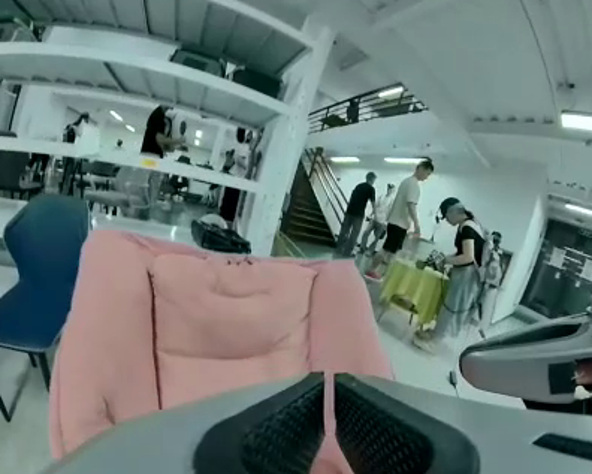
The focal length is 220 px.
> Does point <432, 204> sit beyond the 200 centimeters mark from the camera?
Yes.
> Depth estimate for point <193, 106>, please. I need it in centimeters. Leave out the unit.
131.7
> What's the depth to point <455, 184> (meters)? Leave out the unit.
3.267
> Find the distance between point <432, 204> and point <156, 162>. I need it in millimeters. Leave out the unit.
4029
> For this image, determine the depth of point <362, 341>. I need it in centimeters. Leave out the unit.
47.5
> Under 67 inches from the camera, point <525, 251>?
No.
